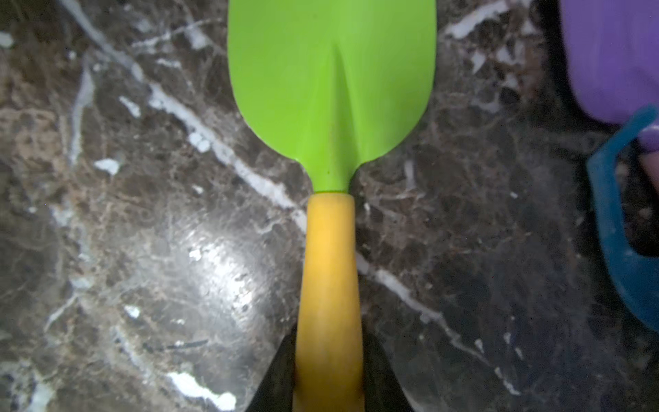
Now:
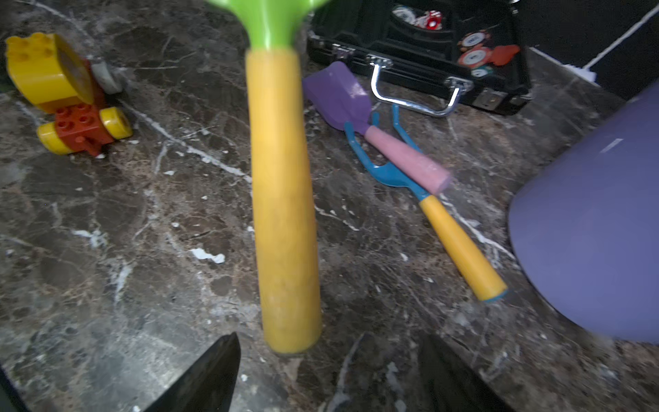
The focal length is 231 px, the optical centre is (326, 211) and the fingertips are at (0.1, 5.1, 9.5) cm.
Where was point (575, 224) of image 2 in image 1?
out of view
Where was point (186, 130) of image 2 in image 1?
[144, 20]
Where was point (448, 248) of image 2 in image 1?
out of view
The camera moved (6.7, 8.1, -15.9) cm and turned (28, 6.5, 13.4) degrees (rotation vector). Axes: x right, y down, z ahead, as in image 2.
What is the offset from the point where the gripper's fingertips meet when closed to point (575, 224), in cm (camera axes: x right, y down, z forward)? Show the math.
Same point in image 1: out of view, so can't triangulate
Depth by eye ≈ 17.4 cm
Right of the camera ≈ 18.9 cm
Down from the camera ≈ 0.9 cm
Offset = (right, down, depth) - fingertips = (18.9, 0.9, 17.4) - (0.1, 5.1, 9.5) = (18.8, -4.2, 7.9) cm
Between the fingers? no
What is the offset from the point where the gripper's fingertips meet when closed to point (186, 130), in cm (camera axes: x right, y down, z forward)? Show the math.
Same point in image 1: (144, 20)
Lens distortion: small
Corrected for the turn = (144, 20) rotated by (-28, -6.5, -13.4) degrees = (116, 195)
Parallax in x = 116 - 186 = -70 px
Pixels from centre = 116 - 326 = -210 px
Depth = (focal length * move right - pixels from centre * move ahead) / parallax = (231 * 6.7 - (-210) * (-15.9)) / (-70) = (1547.7 - 3339) / (-70) = -1791.3 / (-70) = 25.6 cm
Right of the camera ≈ -15.5 cm
Down from the camera ≈ -8.4 cm
Offset = (right, down, depth) - fingertips = (-15.5, -8.4, 25.6) - (0.1, 5.1, 9.5) = (-15.6, -13.5, 16.1) cm
Between the fingers? no
